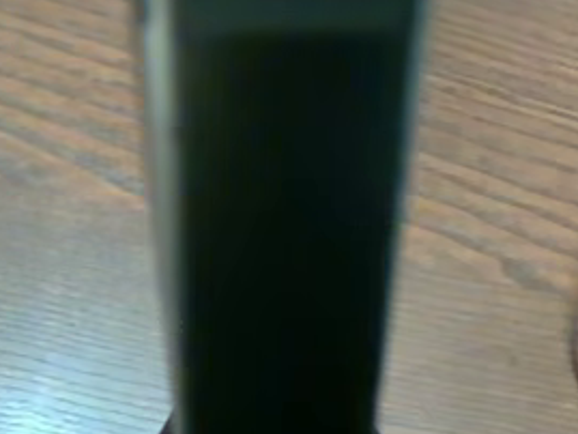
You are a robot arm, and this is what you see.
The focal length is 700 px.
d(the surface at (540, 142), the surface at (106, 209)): 8.4 in.
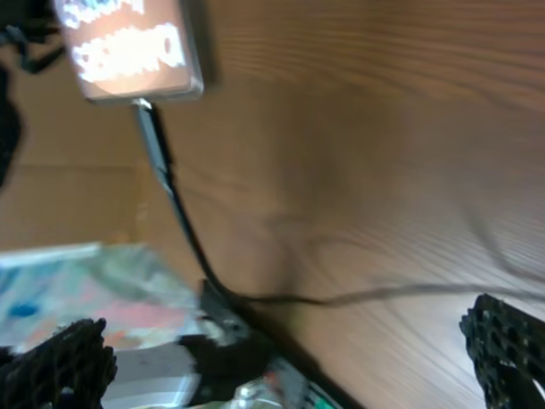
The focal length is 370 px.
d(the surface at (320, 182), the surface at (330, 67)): 5.9 in.
